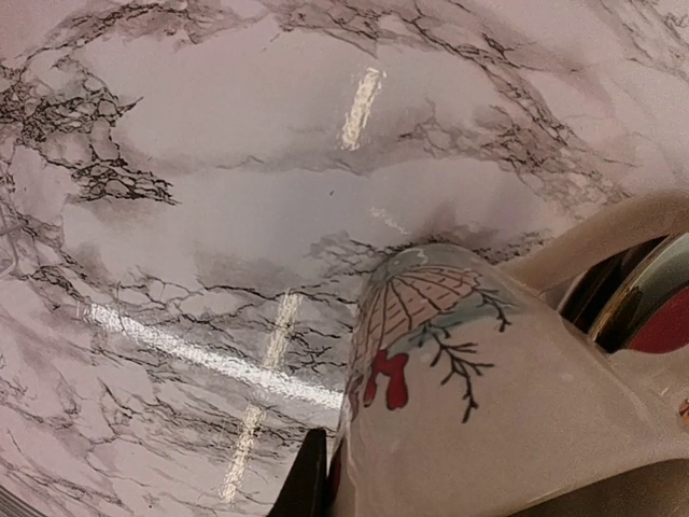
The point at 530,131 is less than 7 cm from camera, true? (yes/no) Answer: No
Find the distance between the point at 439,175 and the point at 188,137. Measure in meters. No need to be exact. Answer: 0.12 m
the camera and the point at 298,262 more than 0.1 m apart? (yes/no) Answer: Yes
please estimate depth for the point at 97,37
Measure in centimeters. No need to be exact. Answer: 15 cm
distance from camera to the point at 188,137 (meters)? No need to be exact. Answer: 0.17 m
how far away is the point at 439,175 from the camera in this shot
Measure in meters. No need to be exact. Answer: 0.17 m
